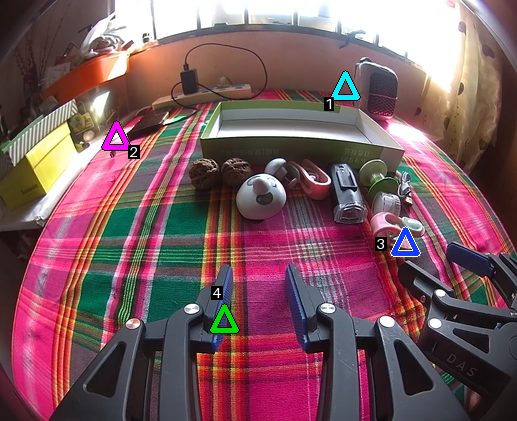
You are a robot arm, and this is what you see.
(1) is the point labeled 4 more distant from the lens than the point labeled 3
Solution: no
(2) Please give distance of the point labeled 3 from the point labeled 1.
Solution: 0.594 metres
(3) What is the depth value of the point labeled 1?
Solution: 0.492 metres
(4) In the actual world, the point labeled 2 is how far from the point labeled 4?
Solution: 0.447 metres
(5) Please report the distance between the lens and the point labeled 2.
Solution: 0.325 metres
